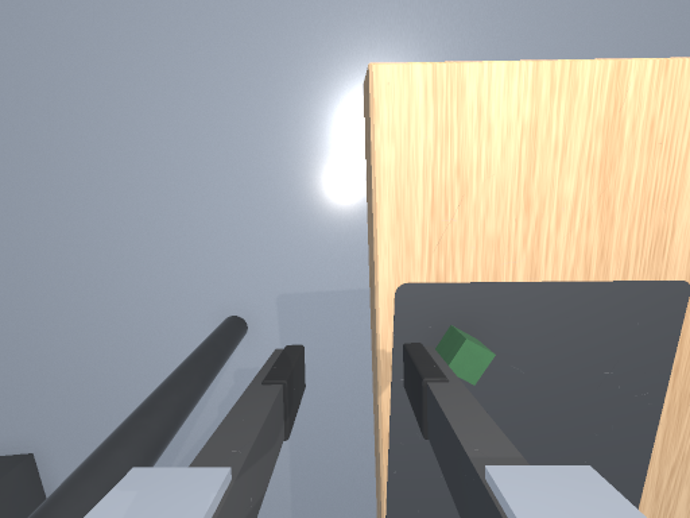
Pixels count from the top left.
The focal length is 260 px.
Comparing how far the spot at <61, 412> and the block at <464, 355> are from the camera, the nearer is the block at <464, 355>.
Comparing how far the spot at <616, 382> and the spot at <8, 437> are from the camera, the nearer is the spot at <616, 382>.
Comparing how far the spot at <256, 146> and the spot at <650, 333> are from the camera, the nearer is the spot at <650, 333>.
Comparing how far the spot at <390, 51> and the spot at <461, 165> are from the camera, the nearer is the spot at <461, 165>.
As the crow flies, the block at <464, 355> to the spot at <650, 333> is six inches.
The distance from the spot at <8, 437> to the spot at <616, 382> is sixty-seven inches.
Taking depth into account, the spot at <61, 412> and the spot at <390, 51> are sixty-five inches apart.
